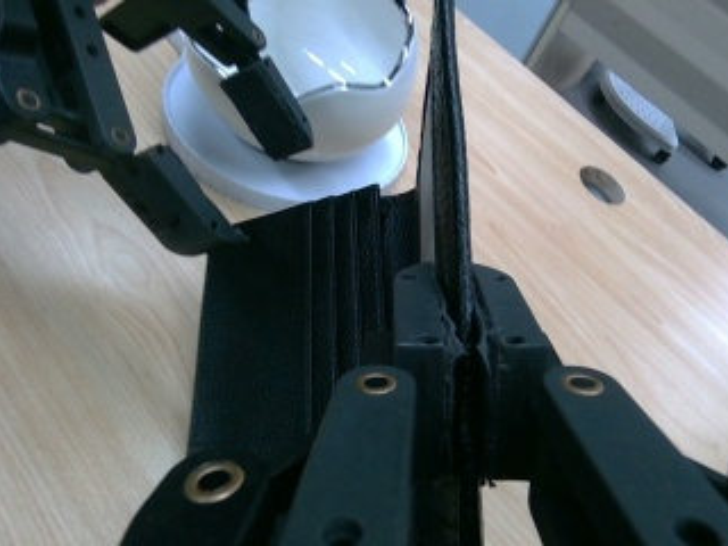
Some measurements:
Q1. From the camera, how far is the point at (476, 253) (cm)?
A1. 34

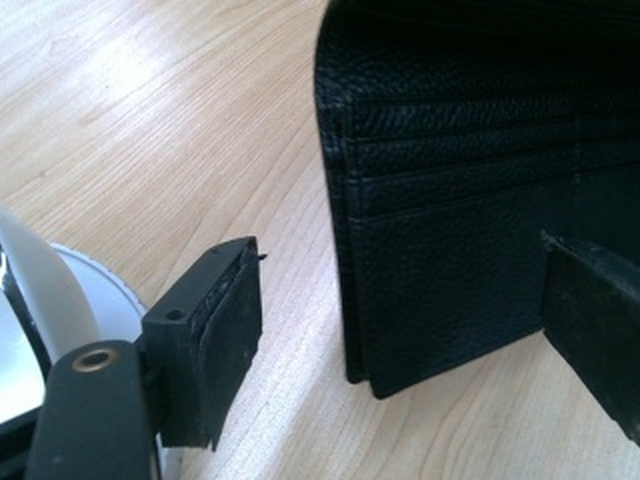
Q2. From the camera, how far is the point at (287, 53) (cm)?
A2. 27

